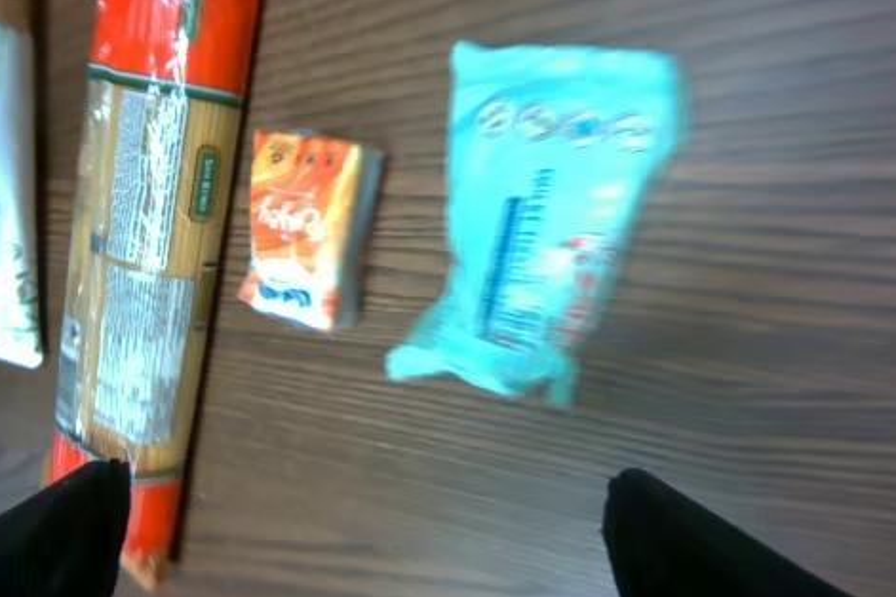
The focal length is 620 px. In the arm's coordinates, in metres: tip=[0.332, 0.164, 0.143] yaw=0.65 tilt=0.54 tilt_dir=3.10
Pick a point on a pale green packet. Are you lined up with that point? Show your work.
Pale green packet: pixel (565, 113)
Spot straight below the gripper: (523, 343)
Offset right in the image ~ 0.010 m
Offset up in the image ~ 0.077 m
Image right, in the arm's axes = (cos(yaw), sin(yaw)) = (cos(0.65), sin(0.65)) = (0.796, 0.605)
Image up, in the arm's axes = (-sin(yaw), cos(yaw)) = (-0.605, 0.796)
Move = offset right * image right + offset up * image up = 0.010 * (0.796, 0.605) + 0.077 * (-0.605, 0.796) = (-0.039, 0.067) m
New position = tip + move = (0.332, 0.164) + (-0.039, 0.067) = (0.293, 0.231) m
Distance to move = sqrt((-0.039)**2 + 0.067**2) = 0.078 m
Lined up (within 0.02 m)? 0.078 >= 0.02, so no
